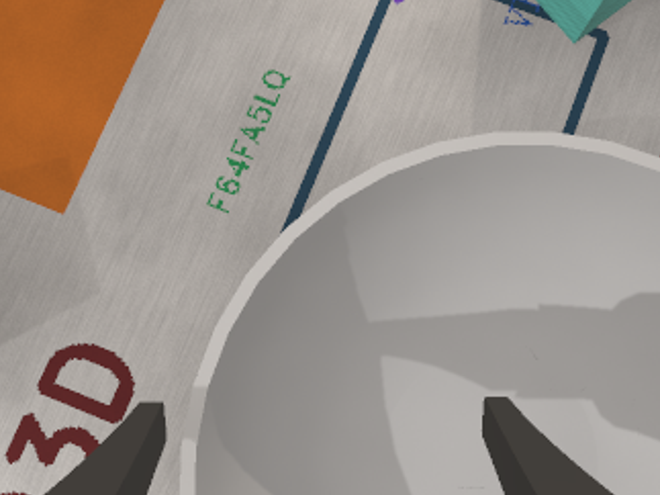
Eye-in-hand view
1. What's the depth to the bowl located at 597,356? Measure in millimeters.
190 millimeters
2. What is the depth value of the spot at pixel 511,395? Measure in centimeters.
19.0 centimeters
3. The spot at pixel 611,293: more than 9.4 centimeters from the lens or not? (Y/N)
Y
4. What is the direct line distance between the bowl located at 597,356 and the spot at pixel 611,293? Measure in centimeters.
1.9 centimeters
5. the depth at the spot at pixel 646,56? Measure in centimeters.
21.5 centimeters
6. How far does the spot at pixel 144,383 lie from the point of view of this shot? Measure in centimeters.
19.6 centimeters
